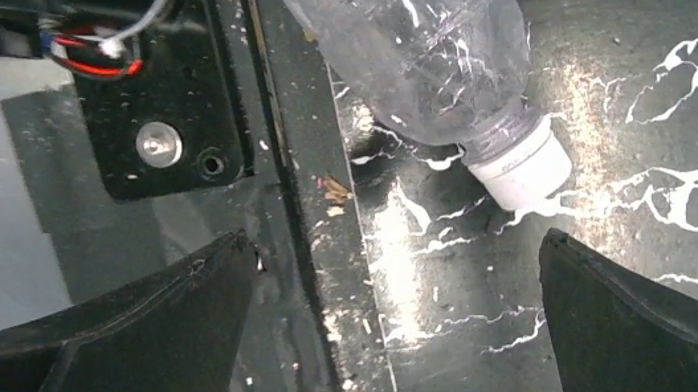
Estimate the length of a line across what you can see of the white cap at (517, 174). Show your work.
Physical size ≈ 2.9 cm
Opposite edges: (490, 193), (561, 147)
Apparent size = sqrt((561 - 490)^2 + (193 - 147)^2) = 85 px
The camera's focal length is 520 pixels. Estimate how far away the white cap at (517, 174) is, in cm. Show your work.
Distance = focal length * physical size / apparent size = 520 * 2.9 / 85 = 17.7 cm
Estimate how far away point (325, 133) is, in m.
0.223
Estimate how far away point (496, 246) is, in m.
0.219
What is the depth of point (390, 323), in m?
0.232
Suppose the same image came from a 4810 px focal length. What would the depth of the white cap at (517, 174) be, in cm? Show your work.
Distance = focal length * physical size / apparent size = 4810 * 2.9 / 85 = 164.1 cm
